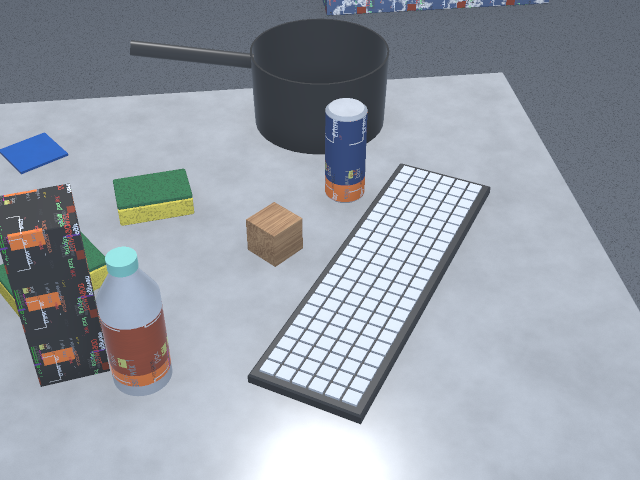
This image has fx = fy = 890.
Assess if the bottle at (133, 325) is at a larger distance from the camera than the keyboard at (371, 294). No
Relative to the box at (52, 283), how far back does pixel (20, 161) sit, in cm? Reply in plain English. The offset in depth of pixel (20, 161) relative to the box at (52, 283) is 39.5 cm.
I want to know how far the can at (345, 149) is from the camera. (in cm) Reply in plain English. The can at (345, 149) lies at roughly 112.9 cm from the camera.
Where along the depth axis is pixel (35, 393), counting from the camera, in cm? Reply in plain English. The distance from the camera to pixel (35, 393) is 93.5 cm.
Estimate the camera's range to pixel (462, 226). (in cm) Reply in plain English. The camera is separated from pixel (462, 226) by 112.8 cm.
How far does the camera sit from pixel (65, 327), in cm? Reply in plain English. Relative to the camera, pixel (65, 327) sits at a depth of 90.1 cm.
